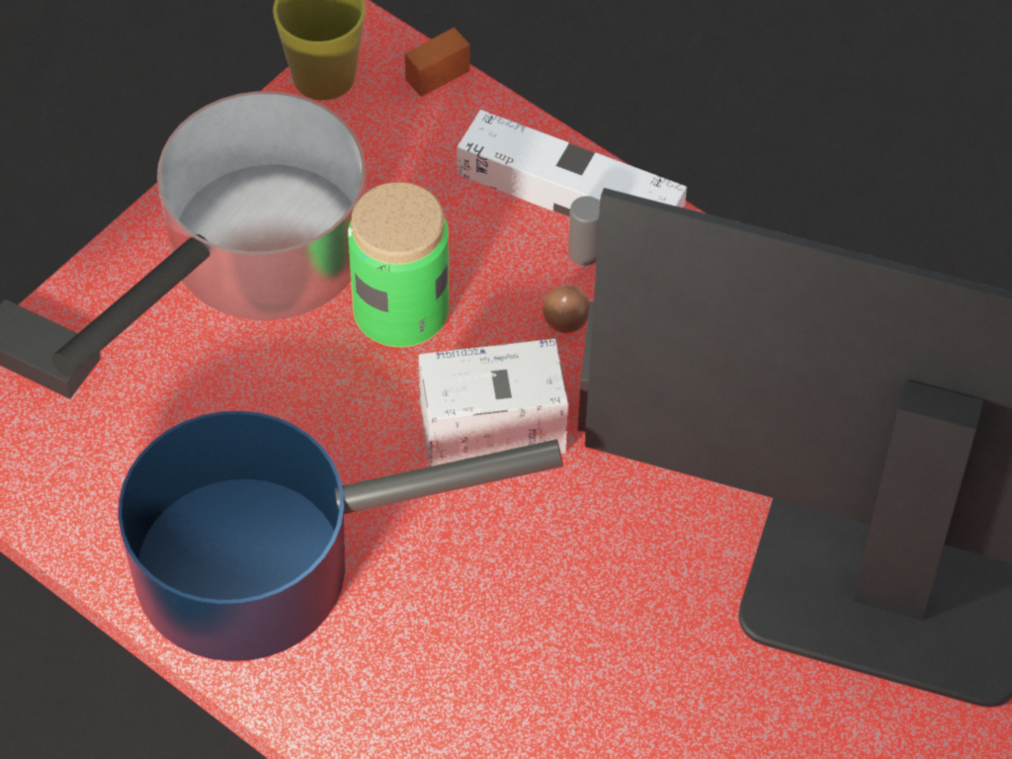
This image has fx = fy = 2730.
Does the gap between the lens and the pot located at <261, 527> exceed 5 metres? no
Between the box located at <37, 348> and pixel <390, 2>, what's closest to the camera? the box located at <37, 348>
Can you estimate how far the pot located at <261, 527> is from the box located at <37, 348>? about 0.24 metres
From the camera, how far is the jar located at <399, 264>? about 2.16 metres
